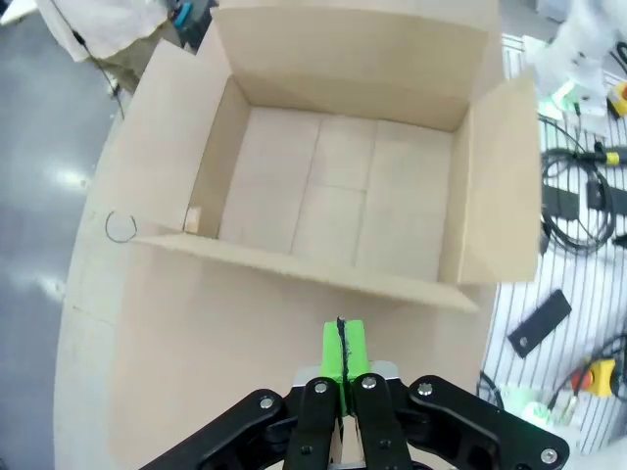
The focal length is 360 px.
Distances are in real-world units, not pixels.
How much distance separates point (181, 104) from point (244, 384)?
0.420 m

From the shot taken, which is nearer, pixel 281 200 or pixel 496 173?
pixel 496 173

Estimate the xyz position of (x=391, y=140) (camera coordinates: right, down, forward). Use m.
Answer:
(0.126, -0.157, 0.540)

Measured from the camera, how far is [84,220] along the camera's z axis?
1640 mm

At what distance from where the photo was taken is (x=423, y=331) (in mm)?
488

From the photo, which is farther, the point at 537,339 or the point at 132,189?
the point at 537,339

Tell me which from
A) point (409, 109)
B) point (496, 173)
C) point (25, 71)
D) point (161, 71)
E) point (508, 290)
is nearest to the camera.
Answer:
point (496, 173)

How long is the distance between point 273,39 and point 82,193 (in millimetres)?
1749

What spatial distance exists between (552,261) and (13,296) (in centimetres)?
263.8

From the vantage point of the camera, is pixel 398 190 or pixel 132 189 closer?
pixel 132 189

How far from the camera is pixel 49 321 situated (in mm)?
1592

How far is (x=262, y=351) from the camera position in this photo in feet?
1.690

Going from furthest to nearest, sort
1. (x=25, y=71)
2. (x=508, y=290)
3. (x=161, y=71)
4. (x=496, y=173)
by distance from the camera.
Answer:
(x=25, y=71), (x=508, y=290), (x=161, y=71), (x=496, y=173)

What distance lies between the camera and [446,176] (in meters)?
0.520

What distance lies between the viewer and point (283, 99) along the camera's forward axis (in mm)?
538

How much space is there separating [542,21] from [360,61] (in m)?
1.822

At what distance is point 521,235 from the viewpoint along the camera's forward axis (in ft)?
1.012

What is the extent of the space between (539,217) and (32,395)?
249.4cm

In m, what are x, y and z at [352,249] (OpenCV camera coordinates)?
(0.060, 0.014, 0.521)

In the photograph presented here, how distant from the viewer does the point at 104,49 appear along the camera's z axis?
0.854 metres

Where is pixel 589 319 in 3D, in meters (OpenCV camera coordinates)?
(0.585, 0.169, 0.573)

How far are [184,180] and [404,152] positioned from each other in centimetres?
33.1

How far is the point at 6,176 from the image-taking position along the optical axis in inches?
72.32
